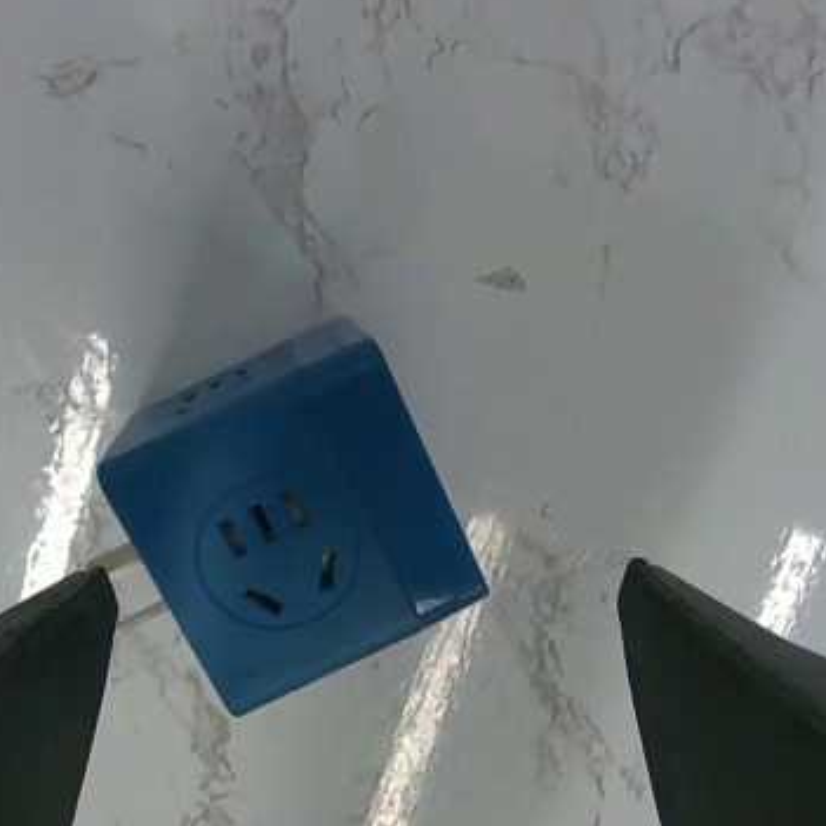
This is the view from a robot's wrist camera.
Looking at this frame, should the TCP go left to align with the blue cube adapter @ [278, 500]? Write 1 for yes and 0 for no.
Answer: 1
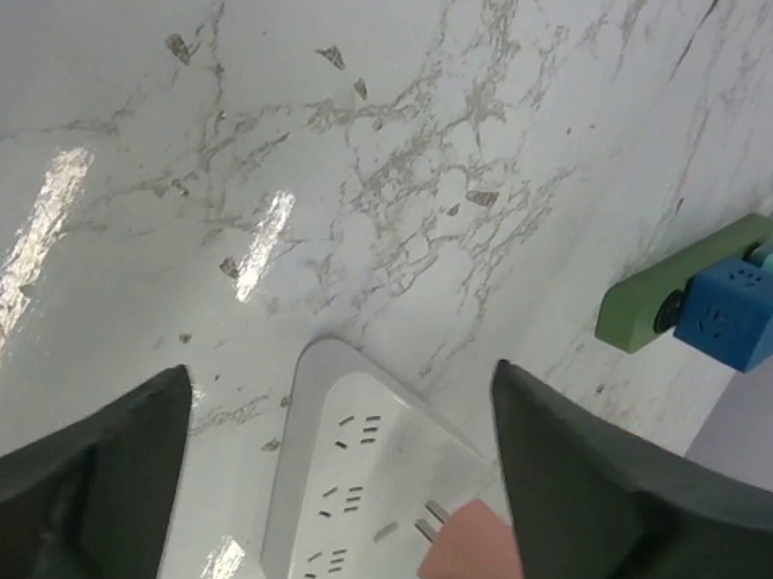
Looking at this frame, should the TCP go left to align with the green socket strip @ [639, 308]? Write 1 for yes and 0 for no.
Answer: 0
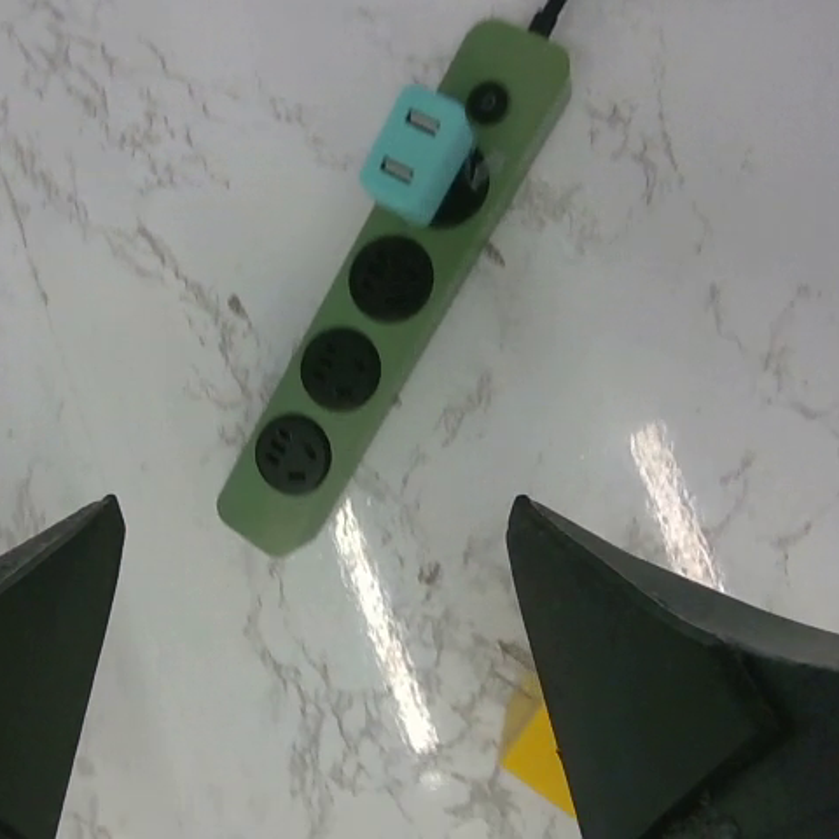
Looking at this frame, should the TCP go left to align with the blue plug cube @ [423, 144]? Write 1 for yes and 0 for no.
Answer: 0
